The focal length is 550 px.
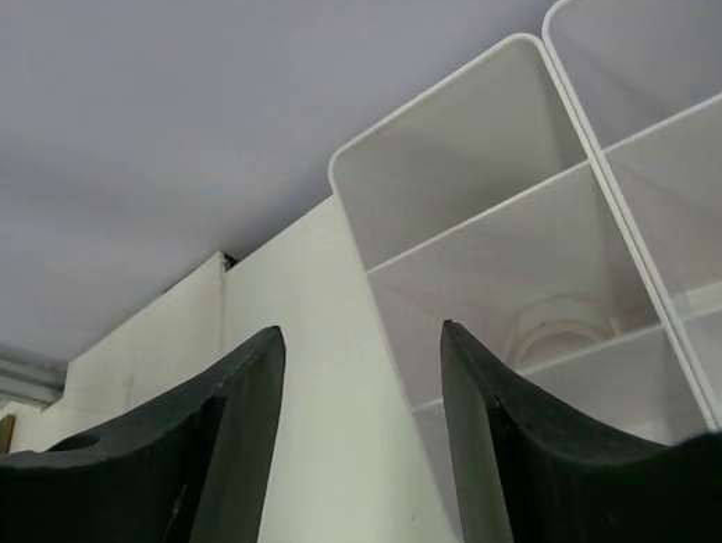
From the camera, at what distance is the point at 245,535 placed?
0.107m

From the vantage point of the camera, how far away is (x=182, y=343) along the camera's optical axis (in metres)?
0.489

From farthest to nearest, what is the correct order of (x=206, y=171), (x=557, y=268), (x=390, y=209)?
(x=206, y=171), (x=390, y=209), (x=557, y=268)

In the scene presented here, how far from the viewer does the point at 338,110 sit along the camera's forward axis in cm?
42.4

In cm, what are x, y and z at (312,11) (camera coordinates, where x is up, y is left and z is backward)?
(17.2, 3.2, -36.3)

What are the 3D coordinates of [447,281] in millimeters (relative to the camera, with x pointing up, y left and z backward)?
(-4, -34, -216)

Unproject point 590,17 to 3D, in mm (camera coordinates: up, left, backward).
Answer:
(83, -75, -174)

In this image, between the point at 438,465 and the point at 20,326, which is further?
the point at 20,326

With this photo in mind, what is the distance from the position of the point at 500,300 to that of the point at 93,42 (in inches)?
12.54

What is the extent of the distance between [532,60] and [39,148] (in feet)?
1.283

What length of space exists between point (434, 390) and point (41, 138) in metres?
0.374

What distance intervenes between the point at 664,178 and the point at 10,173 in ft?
1.532

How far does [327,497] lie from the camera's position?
32.5cm

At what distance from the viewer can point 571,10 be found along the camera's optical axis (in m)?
0.172

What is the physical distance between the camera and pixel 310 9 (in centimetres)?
36.1

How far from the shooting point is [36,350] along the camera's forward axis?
0.560m

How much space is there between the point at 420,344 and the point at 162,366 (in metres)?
0.340

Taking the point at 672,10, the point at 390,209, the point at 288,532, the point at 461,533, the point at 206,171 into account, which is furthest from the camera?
the point at 206,171

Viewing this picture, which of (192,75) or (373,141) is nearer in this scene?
(373,141)

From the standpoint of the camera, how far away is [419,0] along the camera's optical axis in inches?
14.27

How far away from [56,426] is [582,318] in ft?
1.642

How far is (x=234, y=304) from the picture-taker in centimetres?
47.7

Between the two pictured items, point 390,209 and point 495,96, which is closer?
point 495,96
